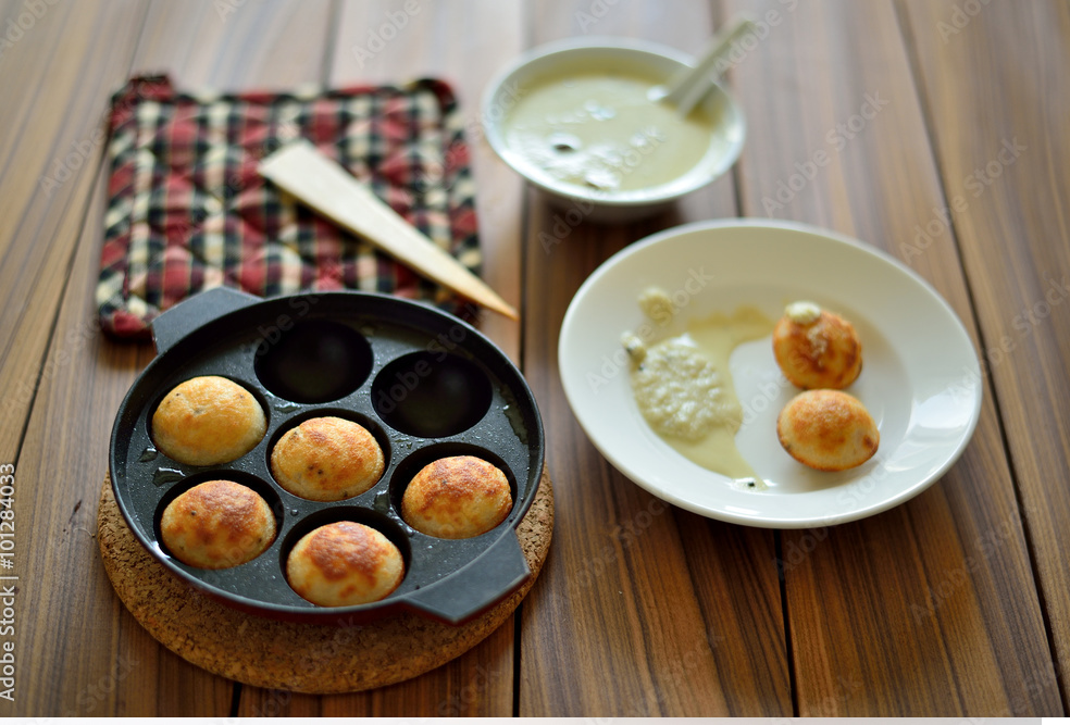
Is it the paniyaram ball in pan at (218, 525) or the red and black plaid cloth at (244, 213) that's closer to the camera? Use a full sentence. The paniyaram ball in pan at (218, 525) and the red and black plaid cloth at (244, 213) differ in depth, and the closer of them is the paniyaram ball in pan.
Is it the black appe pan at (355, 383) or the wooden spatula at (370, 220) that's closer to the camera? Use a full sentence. The black appe pan at (355, 383) and the wooden spatula at (370, 220) differ in depth, and the closer of them is the black appe pan.
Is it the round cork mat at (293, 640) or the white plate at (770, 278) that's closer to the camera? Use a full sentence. The round cork mat at (293, 640) and the white plate at (770, 278) differ in depth, and the closer of them is the round cork mat.
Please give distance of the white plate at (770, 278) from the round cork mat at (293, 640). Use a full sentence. Taking depth into account, the white plate at (770, 278) and the round cork mat at (293, 640) are 0.281 m apart.
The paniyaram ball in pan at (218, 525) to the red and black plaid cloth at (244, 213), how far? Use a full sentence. The distance separating the paniyaram ball in pan at (218, 525) and the red and black plaid cloth at (244, 213) is roughly 0.214 m.
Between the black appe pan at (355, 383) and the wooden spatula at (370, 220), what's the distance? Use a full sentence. The direct distance between the black appe pan at (355, 383) and the wooden spatula at (370, 220) works out to 0.117 m.
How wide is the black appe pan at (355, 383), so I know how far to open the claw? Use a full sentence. For the black appe pan at (355, 383), the width is 0.174 m.
